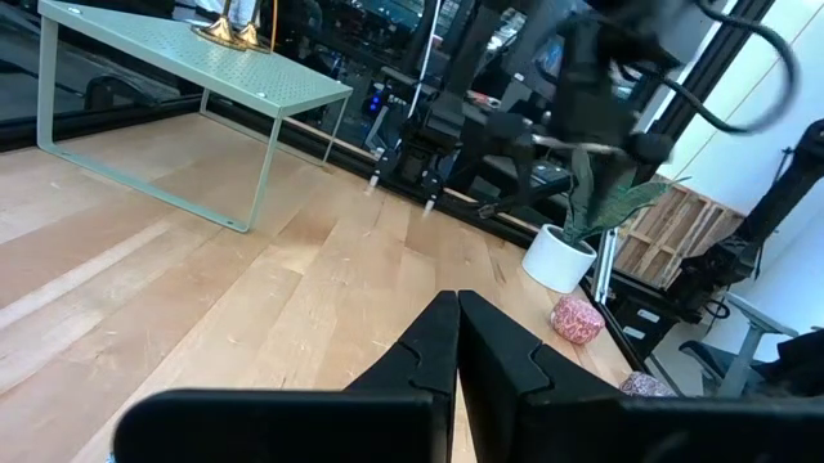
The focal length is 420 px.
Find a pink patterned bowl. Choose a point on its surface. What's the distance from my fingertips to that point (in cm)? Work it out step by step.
Where the fingertips would meet: at (454, 308), depth ≈ 11.0 cm
Pink patterned bowl: at (576, 320), depth ≈ 51.8 cm
Ahead = object depth − fingertip depth = 51.8 − 11.0 = 40.8 cm
Right of the fingertips ≈ 19.0 cm
Down from the fingertips ≈ 8.7 cm
Total distance = √(ahead² + right² + down²) = √(40.8² + 19.0² + 8.7²) = 45.8 cm
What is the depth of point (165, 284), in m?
0.32
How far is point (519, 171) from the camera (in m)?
0.45
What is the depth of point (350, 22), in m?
2.27
